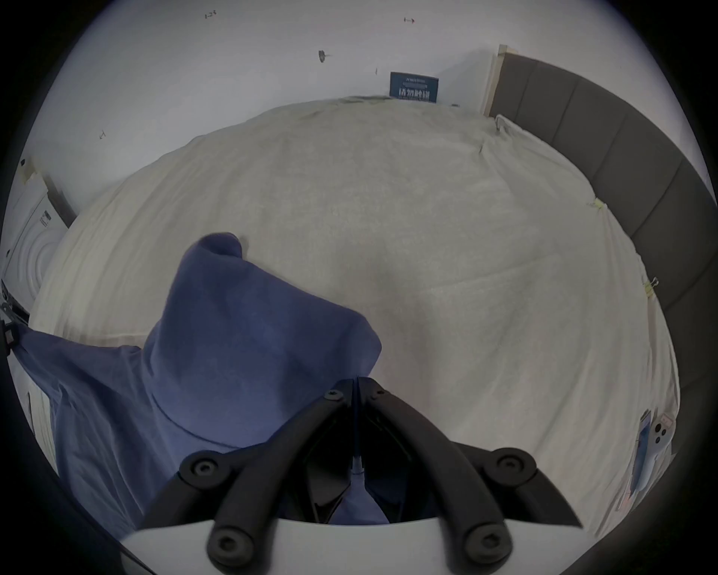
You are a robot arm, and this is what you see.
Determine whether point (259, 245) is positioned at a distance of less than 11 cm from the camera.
Nope
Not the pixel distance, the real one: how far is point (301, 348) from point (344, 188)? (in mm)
176 mm
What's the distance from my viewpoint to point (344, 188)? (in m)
0.220 m
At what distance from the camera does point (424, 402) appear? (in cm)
12.1 cm
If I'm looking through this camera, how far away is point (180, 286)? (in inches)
5.4 in
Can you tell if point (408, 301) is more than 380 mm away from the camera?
Nope
